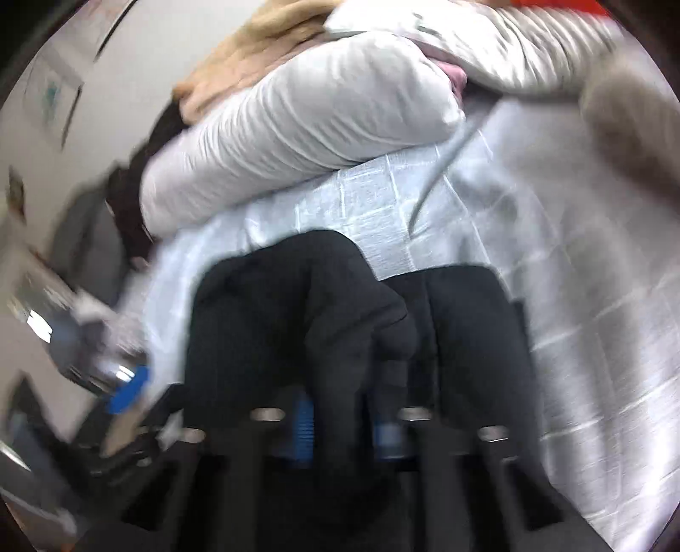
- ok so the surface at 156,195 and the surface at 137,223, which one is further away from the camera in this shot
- the surface at 137,223
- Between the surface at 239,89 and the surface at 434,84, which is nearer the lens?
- the surface at 434,84
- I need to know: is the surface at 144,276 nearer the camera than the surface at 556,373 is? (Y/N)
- N
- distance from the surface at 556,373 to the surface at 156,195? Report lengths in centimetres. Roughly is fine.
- 77 centimeters
